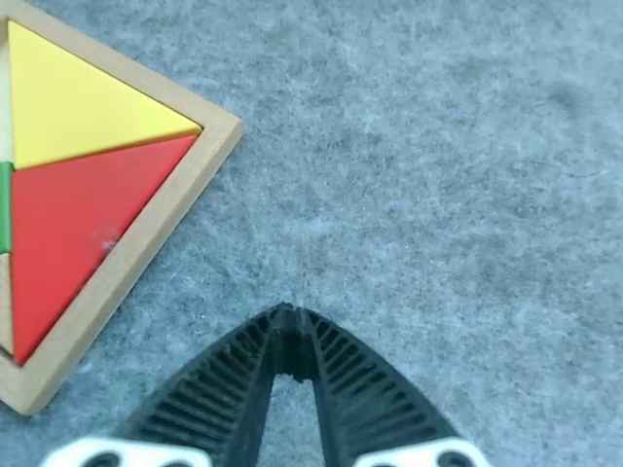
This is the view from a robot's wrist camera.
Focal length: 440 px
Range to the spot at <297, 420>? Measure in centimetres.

14.1 centimetres

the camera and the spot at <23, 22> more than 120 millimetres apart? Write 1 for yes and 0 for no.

1

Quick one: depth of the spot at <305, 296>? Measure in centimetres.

15.2 centimetres

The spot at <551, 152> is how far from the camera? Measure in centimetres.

16.5 centimetres

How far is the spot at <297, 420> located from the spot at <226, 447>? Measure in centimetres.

6.4 centimetres

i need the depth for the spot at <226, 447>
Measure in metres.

0.081 metres

